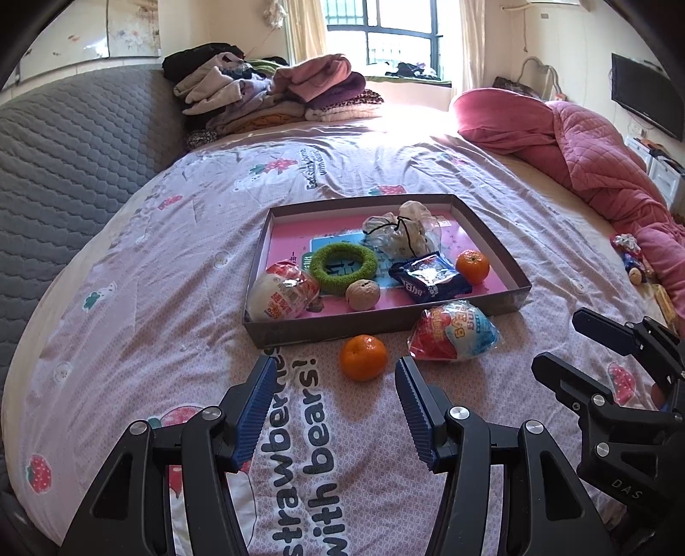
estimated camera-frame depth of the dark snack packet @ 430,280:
246 millimeters
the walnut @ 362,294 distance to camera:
247 millimeters
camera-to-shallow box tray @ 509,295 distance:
231 millimeters
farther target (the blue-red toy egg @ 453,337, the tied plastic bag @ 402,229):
the tied plastic bag
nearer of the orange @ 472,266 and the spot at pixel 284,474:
the spot at pixel 284,474
